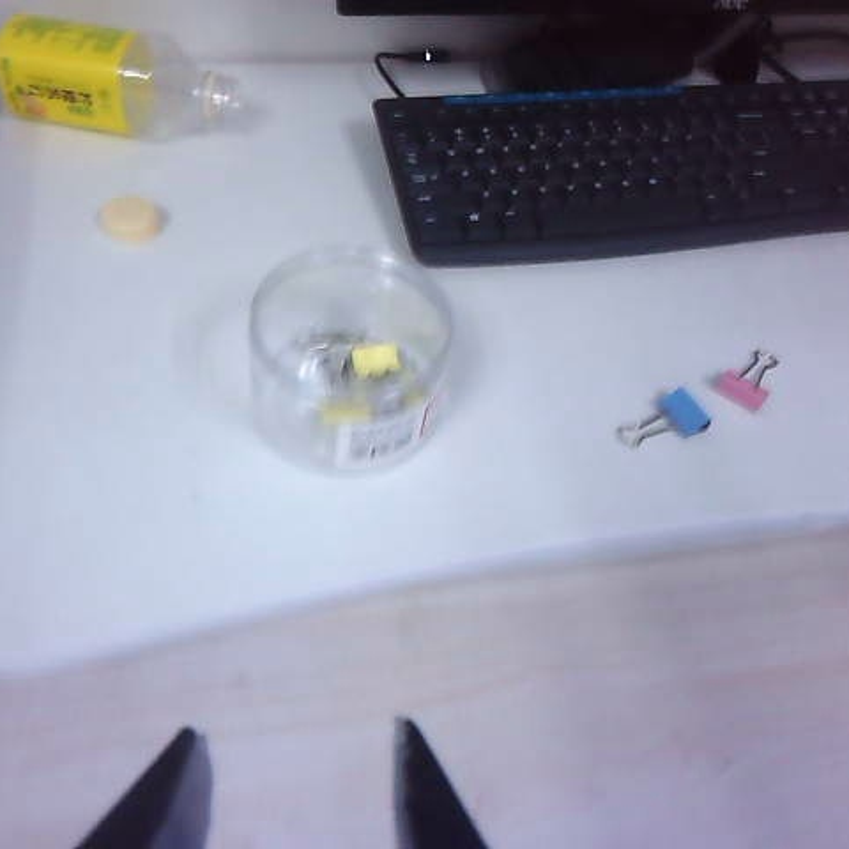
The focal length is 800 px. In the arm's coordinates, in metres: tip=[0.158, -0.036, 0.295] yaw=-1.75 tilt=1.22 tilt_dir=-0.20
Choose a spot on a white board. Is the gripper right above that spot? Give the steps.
White board: at (156, 565)
Spot straight below the gripper: below the picture
Offset right in the picture ≈ -0.077 m
Offset up in the picture ≈ 0.154 m
Picture right, in the arm's axes = (cos(yaw), sin(yaw)) = (cos(-1.75), sin(-1.75)) = (-0.178, -0.984)
Picture up, in the arm's axes = (-sin(yaw), cos(yaw)) = (0.984, -0.178)
Move = offset right × picture right + offset up × picture up = -0.077 × (-0.178, -0.984) + 0.154 × (0.984, -0.178) = (0.165, 0.048) m
Target = tip + move = (0.158, -0.036) + (0.165, 0.048) = (0.323, 0.012) m
Length of the move = √(0.165² + 0.048²) = 0.172 m
Lined up (within 0.02 m)? 0.172 ≥ 0.02, so no
